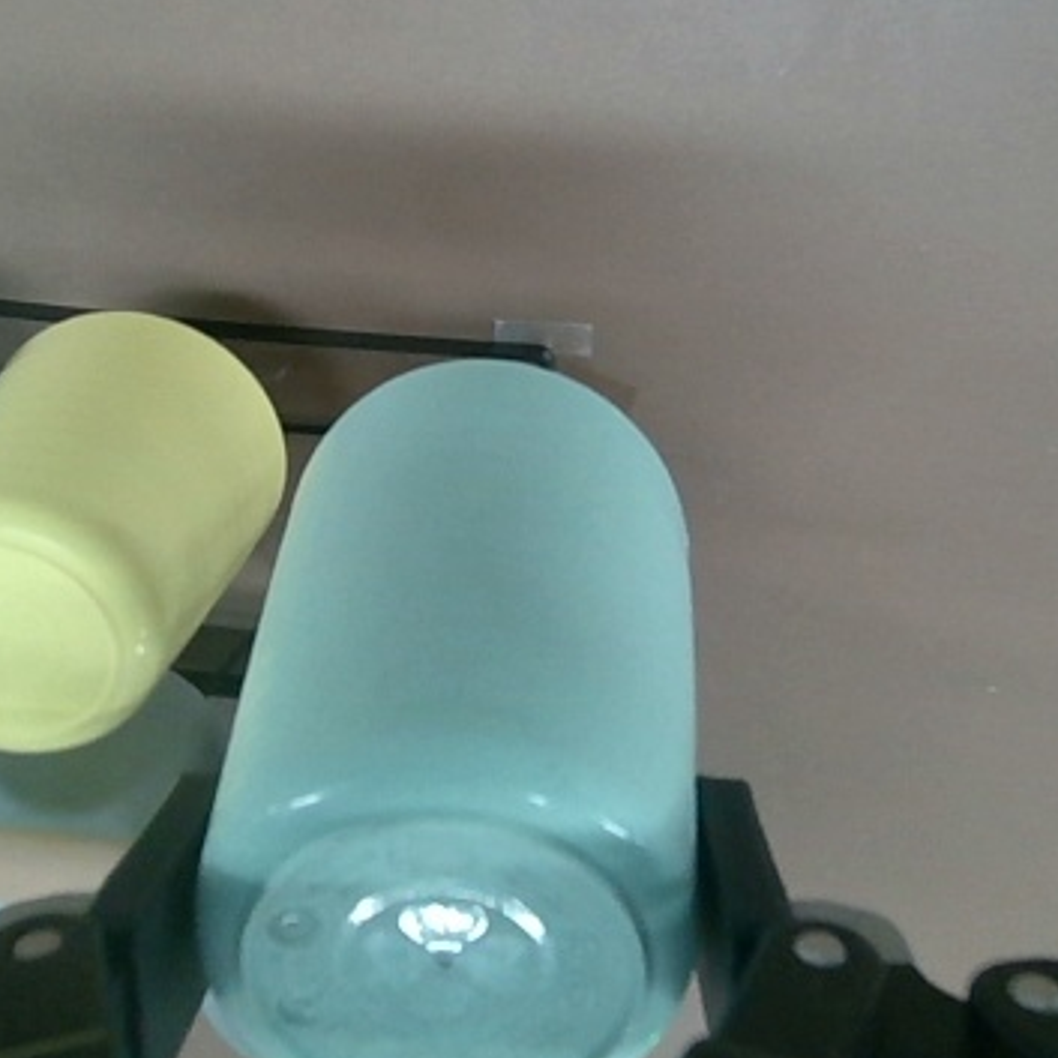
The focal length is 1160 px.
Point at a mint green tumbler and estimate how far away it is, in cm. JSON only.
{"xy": [451, 858], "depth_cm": 12.3}
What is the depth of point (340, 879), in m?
0.12
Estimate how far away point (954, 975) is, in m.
0.44
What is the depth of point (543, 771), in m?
0.13
